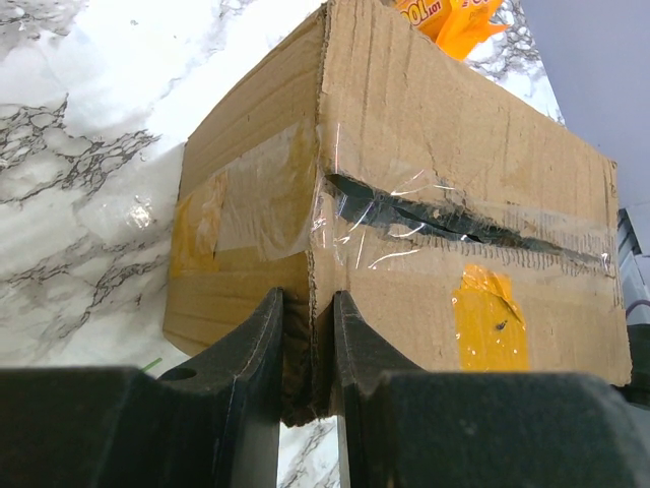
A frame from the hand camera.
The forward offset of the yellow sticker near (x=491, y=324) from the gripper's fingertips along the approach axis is 1.0cm.
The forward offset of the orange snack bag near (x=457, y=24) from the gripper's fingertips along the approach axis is 33.3cm.
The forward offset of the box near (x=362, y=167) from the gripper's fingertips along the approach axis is 3.6cm.
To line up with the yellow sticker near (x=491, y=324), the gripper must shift right.
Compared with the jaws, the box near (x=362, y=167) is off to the right.
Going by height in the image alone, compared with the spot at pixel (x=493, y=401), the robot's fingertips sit higher.
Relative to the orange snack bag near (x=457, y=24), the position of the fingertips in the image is lower.
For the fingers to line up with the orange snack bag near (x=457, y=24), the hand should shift 13.3cm to the right.
